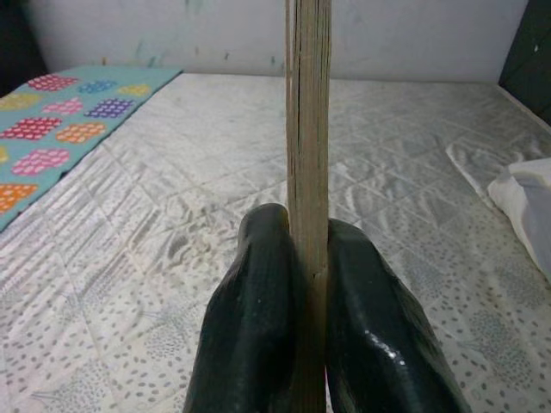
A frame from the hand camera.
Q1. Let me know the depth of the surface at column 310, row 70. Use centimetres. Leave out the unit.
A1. 8.0

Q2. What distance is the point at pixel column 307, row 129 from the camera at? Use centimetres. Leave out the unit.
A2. 8.1

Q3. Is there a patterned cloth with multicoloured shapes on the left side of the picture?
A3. Yes, there is.

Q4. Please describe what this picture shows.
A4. The picture shows two dark, glossy gripper fingers on either side of an upright wooden stick, above a pale patterned surface with a colourful cloth on the left and white material on the right.

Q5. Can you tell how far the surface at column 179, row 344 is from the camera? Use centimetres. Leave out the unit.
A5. 46.6

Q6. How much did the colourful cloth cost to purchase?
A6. The price of the cloth cannot be determined from the photo.

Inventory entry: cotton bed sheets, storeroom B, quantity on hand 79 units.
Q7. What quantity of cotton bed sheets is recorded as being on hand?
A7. The recorded quantity on hand is 79 units.

